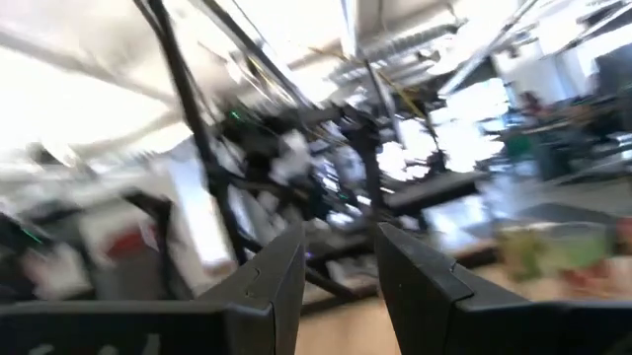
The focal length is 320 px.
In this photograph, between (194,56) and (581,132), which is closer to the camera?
(194,56)

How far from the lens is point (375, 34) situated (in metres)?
4.331

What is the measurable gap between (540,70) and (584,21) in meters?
0.677

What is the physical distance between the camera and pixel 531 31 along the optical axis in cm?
433.3

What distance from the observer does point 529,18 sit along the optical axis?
14.049ft

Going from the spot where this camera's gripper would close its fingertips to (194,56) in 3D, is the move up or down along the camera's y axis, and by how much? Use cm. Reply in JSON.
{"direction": "up", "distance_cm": 131.0}

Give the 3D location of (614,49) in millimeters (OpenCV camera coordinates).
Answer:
(3460, -1490, 3678)

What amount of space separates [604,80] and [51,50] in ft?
19.030

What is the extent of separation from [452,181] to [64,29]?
126.67 inches

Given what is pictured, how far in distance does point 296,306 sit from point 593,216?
3.622 meters

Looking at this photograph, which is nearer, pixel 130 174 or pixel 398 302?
pixel 398 302

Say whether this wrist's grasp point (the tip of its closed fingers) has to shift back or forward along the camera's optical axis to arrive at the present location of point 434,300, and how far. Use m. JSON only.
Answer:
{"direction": "back", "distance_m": 0.043}

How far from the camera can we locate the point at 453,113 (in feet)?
15.710

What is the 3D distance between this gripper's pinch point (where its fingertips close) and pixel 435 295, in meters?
0.046

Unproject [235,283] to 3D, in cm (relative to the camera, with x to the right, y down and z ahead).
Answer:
(-1.6, 2.1, 6.6)

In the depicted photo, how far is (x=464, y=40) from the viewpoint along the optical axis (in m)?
4.519

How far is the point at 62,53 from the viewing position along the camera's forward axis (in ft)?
9.256

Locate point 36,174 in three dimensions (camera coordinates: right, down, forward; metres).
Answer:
(-3.541, -0.063, 4.049)

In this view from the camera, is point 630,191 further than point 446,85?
No

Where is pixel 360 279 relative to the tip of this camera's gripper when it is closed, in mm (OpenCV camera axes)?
(109, 242, 721)

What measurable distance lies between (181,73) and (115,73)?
3.117 metres

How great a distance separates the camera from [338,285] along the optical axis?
78.3 centimetres

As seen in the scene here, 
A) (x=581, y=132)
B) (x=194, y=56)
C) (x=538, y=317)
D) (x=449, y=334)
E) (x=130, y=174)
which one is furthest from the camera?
(x=130, y=174)

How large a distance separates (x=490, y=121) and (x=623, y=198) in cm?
197.9

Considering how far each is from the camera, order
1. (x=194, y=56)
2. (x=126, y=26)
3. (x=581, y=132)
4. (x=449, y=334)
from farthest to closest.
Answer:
(x=581, y=132)
(x=194, y=56)
(x=126, y=26)
(x=449, y=334)

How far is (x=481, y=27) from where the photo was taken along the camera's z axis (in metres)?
4.379

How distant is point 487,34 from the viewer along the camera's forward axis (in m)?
4.371
